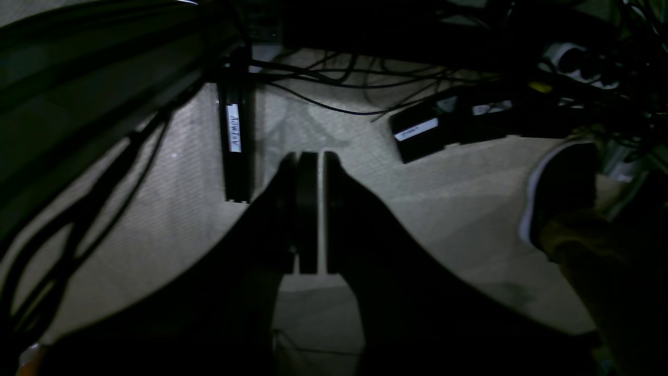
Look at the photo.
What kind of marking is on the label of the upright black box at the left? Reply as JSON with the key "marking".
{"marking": "printed dark lettering"}
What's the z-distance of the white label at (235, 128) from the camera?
525 mm
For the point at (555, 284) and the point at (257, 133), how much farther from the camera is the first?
279 mm
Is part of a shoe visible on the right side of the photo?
Yes, part of a dark shoe with a pale sole edge is visible on the right.
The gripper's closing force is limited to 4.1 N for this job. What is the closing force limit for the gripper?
4.1 N
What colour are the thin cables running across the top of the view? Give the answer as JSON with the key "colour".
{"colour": "black"}
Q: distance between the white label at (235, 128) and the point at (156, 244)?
436 mm
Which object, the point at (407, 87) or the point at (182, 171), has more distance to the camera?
the point at (182, 171)
